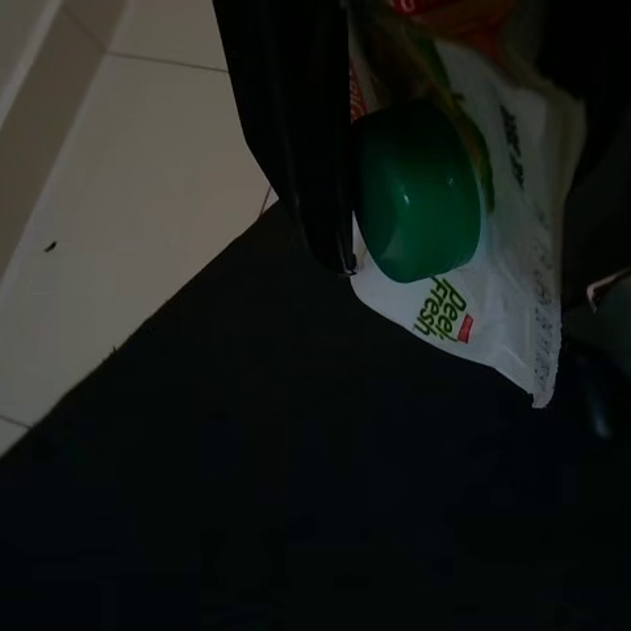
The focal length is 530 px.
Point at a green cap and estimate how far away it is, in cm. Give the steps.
Position in the image: (417, 189)
Endpoints: (392, 107), (436, 275)
Apparent size = √((436 - 392)² + (275 - 107)²) = 174 px
Real size ≈ 2.7 cm
Depth = focal length × real size / apparent size = 530 × 2.7 / 174 = 8.2 cm
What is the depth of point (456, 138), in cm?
7.6
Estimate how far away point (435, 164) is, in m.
0.075
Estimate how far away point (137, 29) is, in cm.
94.7
